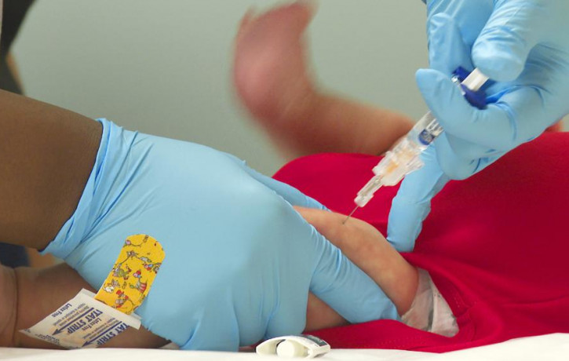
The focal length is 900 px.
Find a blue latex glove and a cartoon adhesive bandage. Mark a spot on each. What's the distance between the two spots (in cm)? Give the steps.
Blue latex glove: at (211, 244), depth ≈ 47.7 cm
Cartoon adhesive bandage: at (107, 302), depth ≈ 47.3 cm
Gap in the image plane ≈ 6.2 cm
Depth gap = 47.7 - 47.3 = 0.4 cm
Distance = √(gap in the image plane² + depth gap²) = √(6.2² + 0.4²) = 6.2 cm
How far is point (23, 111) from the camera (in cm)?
46.8
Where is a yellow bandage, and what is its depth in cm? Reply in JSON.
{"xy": [132, 274], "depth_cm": 47.3}
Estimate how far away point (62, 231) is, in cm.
47.4
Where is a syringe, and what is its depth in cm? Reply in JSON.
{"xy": [417, 141], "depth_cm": 47.7}
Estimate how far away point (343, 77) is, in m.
0.689
